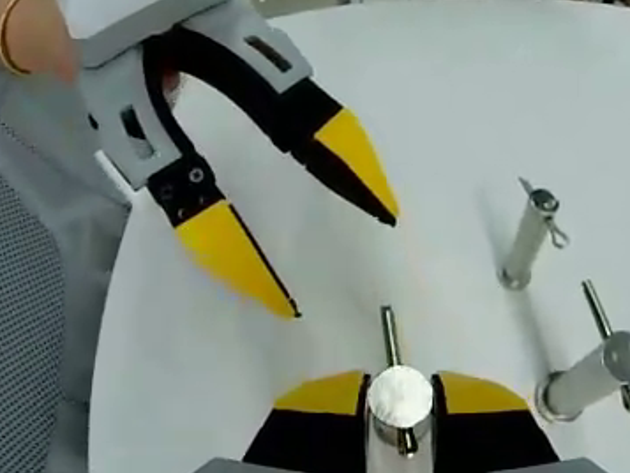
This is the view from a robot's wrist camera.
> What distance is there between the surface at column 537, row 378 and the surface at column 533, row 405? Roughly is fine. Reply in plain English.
It comes to 14 millimetres.
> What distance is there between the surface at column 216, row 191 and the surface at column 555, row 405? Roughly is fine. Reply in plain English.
It comes to 162 millimetres.
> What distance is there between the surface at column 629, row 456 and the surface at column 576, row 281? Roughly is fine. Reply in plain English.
It comes to 104 millimetres.
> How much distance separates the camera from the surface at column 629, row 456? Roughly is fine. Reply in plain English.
107 millimetres, roughly.
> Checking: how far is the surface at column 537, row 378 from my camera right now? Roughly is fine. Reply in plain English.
Close to 146 millimetres.
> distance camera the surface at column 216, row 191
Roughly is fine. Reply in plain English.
Its depth is about 126 millimetres.
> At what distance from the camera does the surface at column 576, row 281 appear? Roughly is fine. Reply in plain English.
I'd say 168 millimetres.
